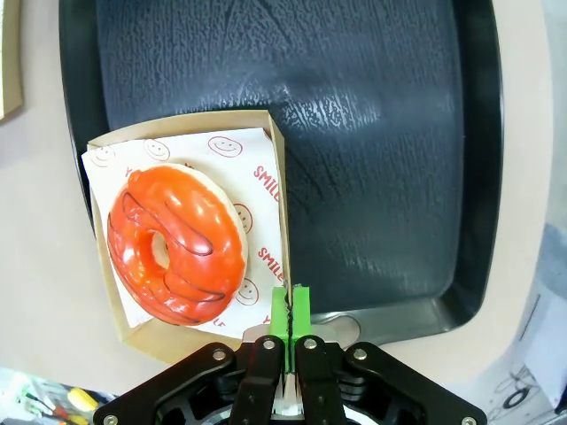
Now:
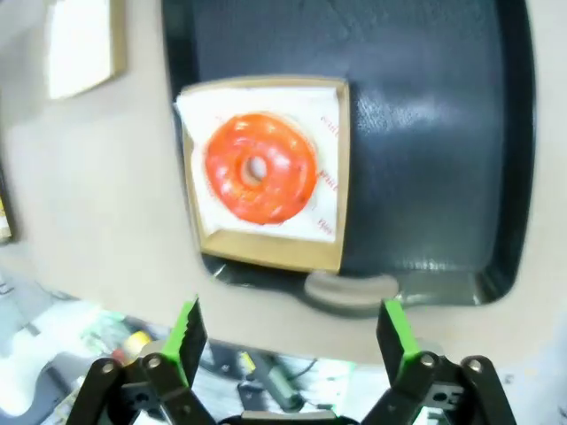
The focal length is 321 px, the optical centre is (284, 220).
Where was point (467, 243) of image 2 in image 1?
[428, 269]
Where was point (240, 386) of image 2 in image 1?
out of view
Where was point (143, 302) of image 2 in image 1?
[75, 368]
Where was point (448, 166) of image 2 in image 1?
[406, 193]
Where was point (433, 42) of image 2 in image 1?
[388, 53]
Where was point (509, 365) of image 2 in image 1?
[476, 369]
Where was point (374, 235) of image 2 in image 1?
[327, 277]
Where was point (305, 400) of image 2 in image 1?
out of view
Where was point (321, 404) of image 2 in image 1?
out of view
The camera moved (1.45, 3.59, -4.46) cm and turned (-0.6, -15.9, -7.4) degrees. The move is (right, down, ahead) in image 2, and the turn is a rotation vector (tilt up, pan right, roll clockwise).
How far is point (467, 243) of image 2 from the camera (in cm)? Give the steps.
Same point in image 1: (428, 269)
Lens distortion: too large to triangulate
Depth ~ 24.3 cm
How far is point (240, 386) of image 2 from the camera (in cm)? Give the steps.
Same point in image 1: out of view, so can't triangulate
Depth ~ 63.4 cm
